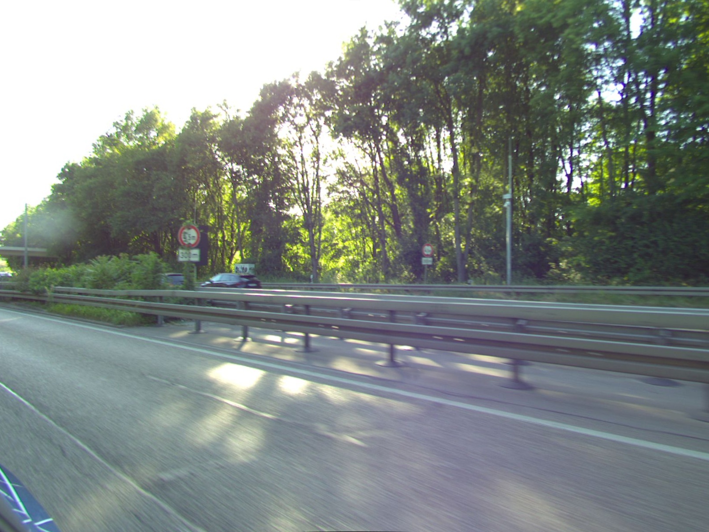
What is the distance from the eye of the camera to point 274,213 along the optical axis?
134ft

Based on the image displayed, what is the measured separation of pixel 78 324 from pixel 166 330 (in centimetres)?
401

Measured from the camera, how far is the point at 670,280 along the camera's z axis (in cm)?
1928

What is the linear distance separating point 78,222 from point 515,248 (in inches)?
1839

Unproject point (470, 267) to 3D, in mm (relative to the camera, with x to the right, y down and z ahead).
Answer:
(7823, 129, 29659)

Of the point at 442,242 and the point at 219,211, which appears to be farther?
the point at 219,211

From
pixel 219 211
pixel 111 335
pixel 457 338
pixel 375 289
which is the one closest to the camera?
pixel 457 338

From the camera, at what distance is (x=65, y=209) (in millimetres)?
52980

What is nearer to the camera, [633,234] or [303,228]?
[633,234]

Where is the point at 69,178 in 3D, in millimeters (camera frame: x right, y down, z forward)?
(-39082, -11690, 60985)

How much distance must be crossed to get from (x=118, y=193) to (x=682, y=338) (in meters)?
56.3

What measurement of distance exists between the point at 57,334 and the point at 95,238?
53304mm

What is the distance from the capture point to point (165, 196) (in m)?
41.9

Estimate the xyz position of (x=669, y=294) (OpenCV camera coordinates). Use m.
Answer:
(12.01, 1.06, 16.77)

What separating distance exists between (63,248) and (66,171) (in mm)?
15763

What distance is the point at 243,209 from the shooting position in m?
43.4

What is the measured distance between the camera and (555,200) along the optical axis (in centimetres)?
2620

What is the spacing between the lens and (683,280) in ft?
62.6

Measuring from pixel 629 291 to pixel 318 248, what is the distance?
24.1 metres

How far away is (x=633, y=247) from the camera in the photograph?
783 inches

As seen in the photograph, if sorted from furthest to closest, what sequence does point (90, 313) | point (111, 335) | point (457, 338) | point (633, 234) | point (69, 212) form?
1. point (69, 212)
2. point (633, 234)
3. point (90, 313)
4. point (111, 335)
5. point (457, 338)

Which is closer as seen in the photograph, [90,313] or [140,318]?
[140,318]

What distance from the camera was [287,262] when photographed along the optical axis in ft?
147
